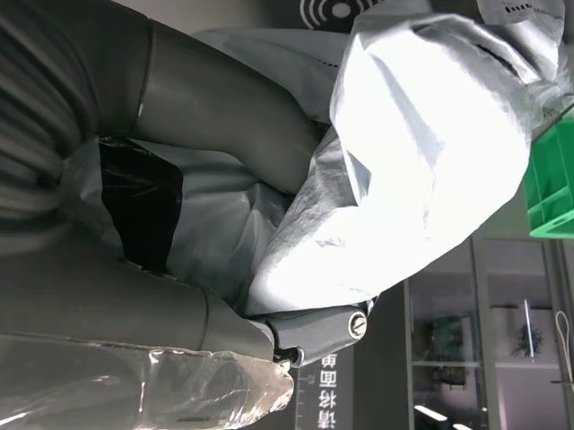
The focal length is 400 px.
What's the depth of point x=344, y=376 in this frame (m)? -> It's roughly 0.36 m from the lens.
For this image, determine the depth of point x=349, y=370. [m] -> Its depth is about 0.36 m.
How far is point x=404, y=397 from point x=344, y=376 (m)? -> The distance is about 0.06 m.
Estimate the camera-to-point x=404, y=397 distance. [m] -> About 0.35 m from the camera.
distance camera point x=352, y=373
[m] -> Close to 0.36 m.
